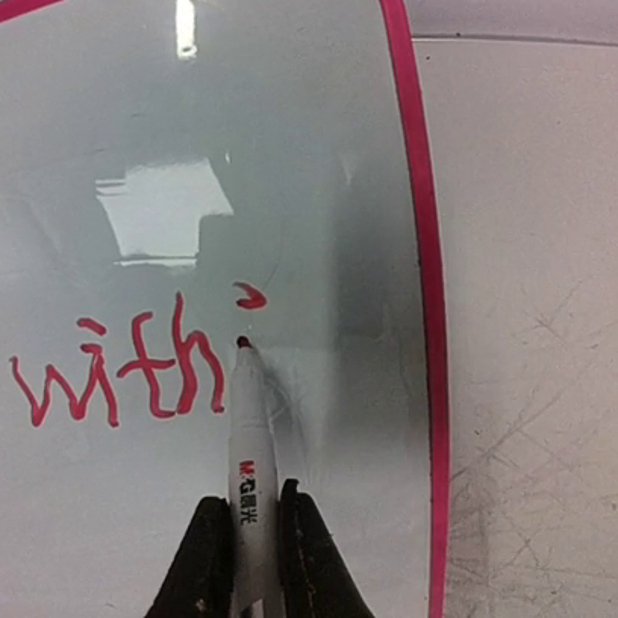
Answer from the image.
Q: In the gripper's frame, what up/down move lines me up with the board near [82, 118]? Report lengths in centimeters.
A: up by 6.2 centimeters
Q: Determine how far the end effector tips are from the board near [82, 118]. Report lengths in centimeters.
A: roughly 10.5 centimeters
